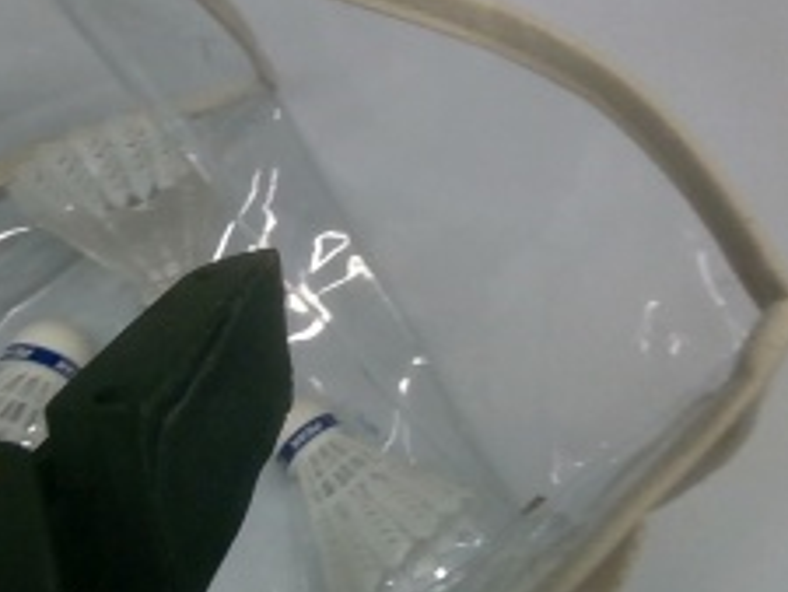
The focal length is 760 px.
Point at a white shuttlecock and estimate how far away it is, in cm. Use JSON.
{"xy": [110, 187], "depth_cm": 23.6}
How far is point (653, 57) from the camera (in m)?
0.428
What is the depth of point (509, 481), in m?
0.314
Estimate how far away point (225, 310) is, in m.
0.079
